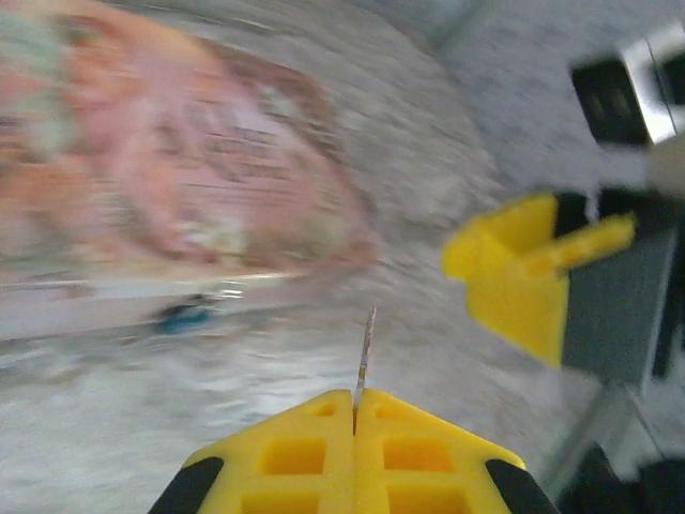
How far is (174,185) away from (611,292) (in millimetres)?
211

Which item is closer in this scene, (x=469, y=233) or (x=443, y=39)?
(x=469, y=233)

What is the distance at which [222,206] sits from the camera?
0.803ft

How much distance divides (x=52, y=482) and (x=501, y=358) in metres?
0.459

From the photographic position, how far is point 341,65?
0.567 metres

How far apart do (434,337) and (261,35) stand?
39.2 cm

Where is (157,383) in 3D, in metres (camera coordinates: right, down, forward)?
(-0.119, 0.079, 0.262)

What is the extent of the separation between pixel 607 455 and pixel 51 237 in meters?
0.704

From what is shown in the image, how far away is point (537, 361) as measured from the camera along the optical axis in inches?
22.58

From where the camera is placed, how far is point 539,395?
54.2 cm

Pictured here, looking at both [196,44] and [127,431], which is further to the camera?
[196,44]

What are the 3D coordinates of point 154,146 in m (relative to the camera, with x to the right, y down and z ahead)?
(-0.107, -0.062, 0.232)

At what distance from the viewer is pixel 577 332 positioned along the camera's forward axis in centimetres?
14.5

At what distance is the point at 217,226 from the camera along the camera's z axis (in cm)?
23.7

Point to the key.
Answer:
(366, 345)

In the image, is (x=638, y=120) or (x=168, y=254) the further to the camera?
(x=168, y=254)

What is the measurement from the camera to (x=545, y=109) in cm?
75.8

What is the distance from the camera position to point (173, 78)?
260 millimetres
